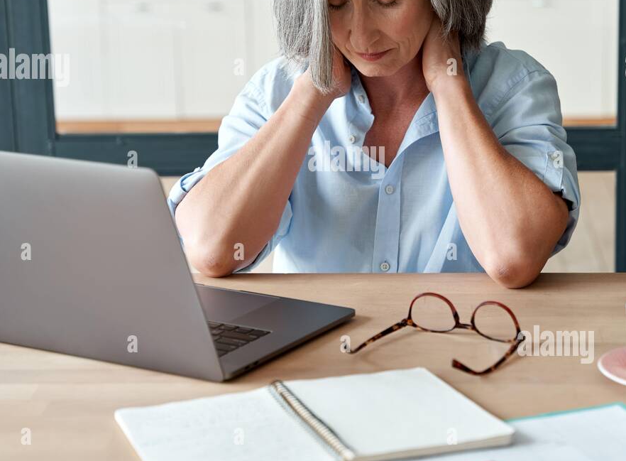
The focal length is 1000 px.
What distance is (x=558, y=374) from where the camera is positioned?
98cm

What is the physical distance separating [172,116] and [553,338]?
2345 millimetres

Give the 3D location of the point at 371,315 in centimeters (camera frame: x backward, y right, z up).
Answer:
(-118, 7, -10)

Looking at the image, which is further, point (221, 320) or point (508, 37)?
point (508, 37)

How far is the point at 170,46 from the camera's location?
389cm

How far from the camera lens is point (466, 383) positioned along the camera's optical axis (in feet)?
3.17

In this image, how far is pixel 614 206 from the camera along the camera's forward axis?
2.46 metres

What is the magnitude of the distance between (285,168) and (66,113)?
133 centimetres

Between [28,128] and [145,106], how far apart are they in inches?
29.5

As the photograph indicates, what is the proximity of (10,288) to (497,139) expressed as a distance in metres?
0.71

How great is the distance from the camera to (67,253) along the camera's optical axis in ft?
3.25

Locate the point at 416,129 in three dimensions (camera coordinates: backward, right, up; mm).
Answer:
(-1556, 163, 158)

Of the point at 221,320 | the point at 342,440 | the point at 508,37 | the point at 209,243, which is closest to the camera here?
the point at 342,440

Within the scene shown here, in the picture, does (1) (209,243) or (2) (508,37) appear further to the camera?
(2) (508,37)

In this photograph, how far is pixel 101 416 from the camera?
0.92m

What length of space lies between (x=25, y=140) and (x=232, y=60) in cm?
154

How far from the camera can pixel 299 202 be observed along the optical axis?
1.60 metres

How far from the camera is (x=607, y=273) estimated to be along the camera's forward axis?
132cm

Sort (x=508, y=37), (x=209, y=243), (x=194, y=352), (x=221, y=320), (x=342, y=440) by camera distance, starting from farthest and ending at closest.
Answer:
(x=508, y=37) → (x=209, y=243) → (x=221, y=320) → (x=194, y=352) → (x=342, y=440)

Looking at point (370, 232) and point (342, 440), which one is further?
point (370, 232)

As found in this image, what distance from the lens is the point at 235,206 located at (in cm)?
144

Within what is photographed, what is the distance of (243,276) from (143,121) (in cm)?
192

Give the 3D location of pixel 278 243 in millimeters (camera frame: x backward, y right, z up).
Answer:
(-1610, -55, -20)
